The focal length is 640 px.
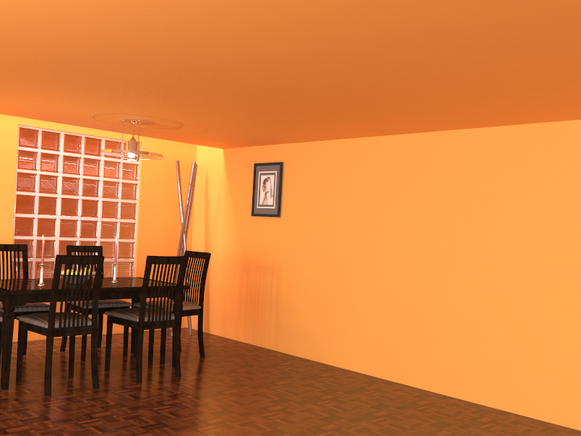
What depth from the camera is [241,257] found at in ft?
18.6

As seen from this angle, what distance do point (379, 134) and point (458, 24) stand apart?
8.04ft

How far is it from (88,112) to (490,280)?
111 inches

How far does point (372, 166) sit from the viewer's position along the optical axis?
4623mm

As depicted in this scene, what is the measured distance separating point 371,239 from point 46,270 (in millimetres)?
2688

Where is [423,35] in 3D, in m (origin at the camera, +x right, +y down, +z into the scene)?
(0.46, -0.63, 2.22)

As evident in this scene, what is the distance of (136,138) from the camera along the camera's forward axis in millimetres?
5825

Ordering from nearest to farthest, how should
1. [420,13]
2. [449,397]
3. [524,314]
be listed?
[420,13] < [524,314] < [449,397]

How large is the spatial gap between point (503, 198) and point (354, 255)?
125 cm

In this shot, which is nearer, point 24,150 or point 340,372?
point 340,372

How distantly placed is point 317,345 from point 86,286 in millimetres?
1897

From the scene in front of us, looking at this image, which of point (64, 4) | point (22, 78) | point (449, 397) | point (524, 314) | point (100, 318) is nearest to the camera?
point (64, 4)

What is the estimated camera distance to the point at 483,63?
8.26 feet

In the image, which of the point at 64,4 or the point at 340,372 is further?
the point at 340,372

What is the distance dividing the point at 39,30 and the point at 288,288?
10.4ft

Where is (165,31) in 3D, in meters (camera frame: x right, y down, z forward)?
(-0.45, -0.68, 2.37)

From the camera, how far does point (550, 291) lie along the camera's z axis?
3.60m

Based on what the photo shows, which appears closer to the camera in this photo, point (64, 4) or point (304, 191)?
point (64, 4)

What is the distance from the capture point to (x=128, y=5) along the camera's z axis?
6.93 ft

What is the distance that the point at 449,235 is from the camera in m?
4.12

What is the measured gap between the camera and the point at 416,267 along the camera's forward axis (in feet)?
14.1

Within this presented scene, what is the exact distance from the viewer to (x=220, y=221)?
593 centimetres

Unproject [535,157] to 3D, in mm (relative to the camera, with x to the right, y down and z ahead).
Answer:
(1434, -351, 3711)
